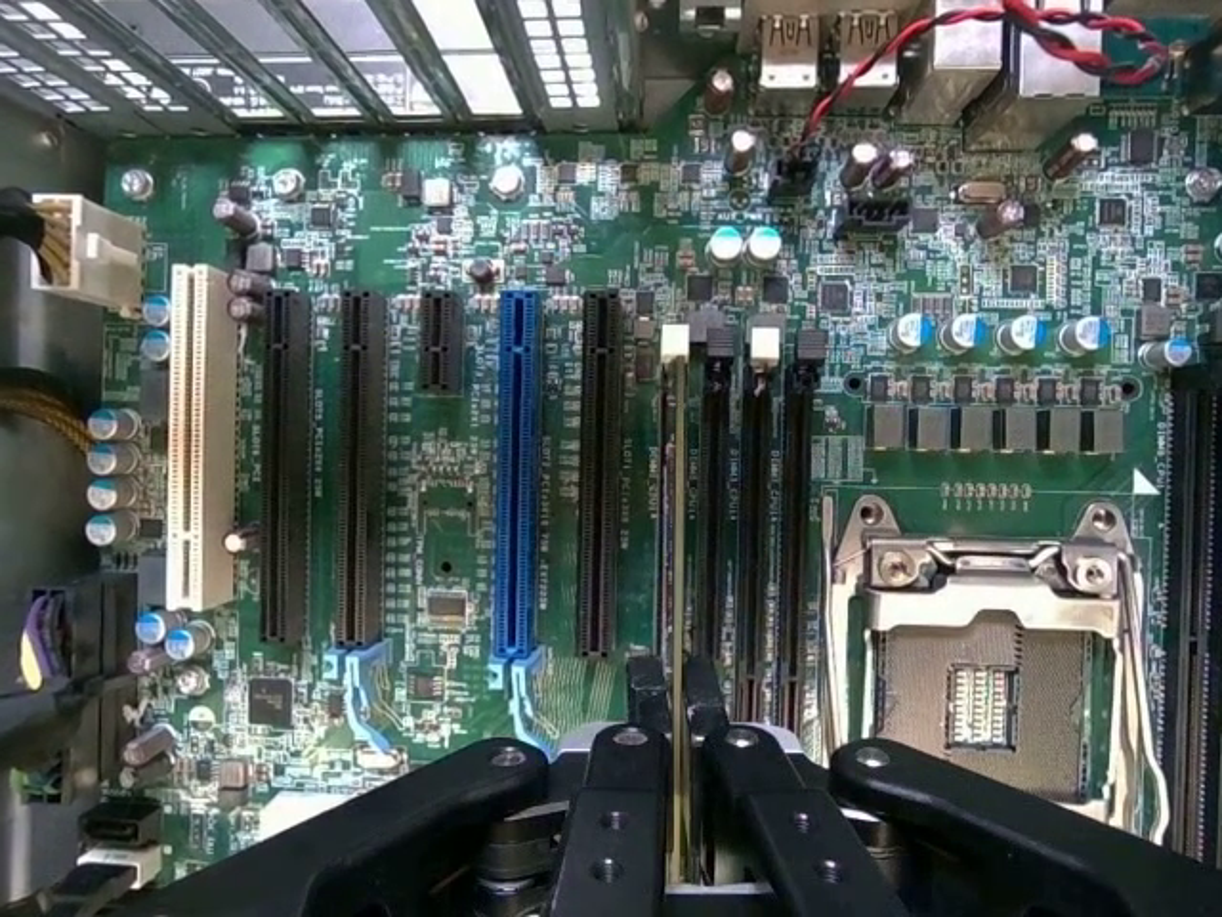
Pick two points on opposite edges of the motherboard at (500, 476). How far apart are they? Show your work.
Real size ≈ 27.1 cm
Opposite edges: (92, 492), (1174, 450)
Size in the image = √((1174 − 92)² + (492 − 450)²) = 1083 px
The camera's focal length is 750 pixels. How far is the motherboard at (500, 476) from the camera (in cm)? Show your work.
Distance from the camera = focal length × real size / size in the image = 750 × 27.1 / 1083 = 18.8 cm
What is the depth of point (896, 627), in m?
0.183
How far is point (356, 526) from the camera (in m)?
0.188
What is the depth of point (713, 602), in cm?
18.6
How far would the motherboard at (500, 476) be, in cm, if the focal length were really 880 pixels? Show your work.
Distance from the camera = focal length × real size / size in the image = 880 × 27.1 / 1083 = 22.0 cm
